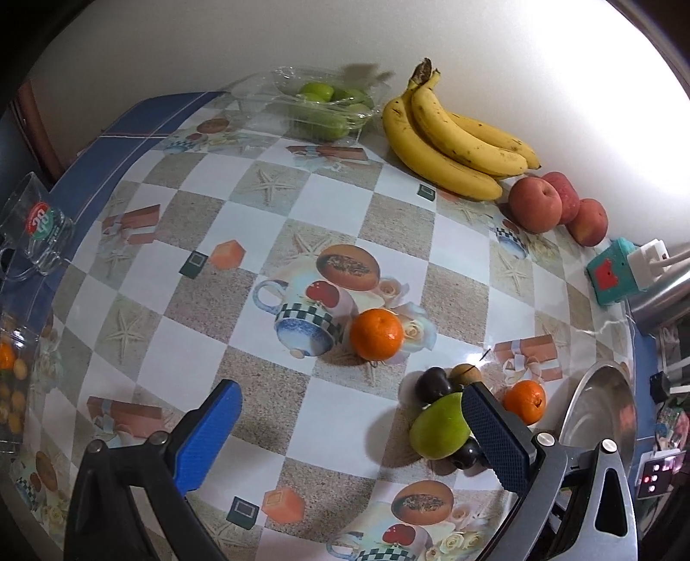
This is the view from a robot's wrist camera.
[request] Estimate the extra distance from the camera to the spot at pixel (494,234) compared with the spot at pixel (315,385).
[reply] Just about 7.7 cm.
[request] Estimate the extra distance from the camera to the spot at pixel (455,270) compared with the spot at pixel (535,401).
[reply] Just about 6.7 cm.
[request] How far away from the viewer does the spot at pixel (466,229) sit?
[reply] It's roughly 25.2 cm from the lens.
